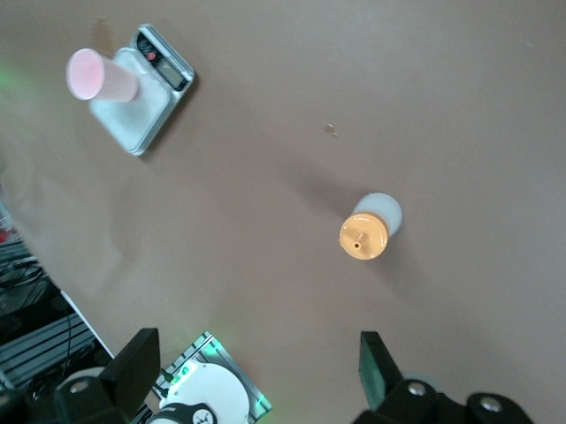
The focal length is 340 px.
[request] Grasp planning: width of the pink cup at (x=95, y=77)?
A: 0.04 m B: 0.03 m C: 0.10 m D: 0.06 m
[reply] D: 0.06 m
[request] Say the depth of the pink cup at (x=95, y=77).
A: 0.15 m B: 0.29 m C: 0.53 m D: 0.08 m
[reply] C: 0.53 m
